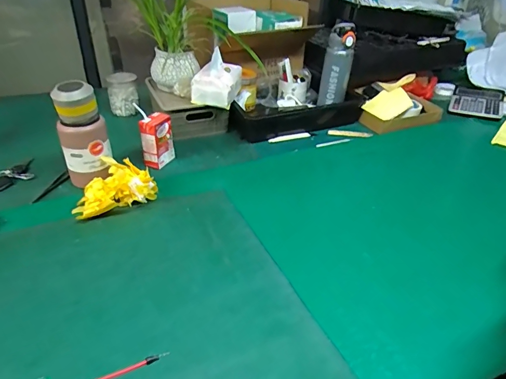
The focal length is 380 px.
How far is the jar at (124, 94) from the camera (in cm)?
103.1
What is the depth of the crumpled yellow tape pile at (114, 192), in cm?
72.9
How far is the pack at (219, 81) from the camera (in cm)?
93.4
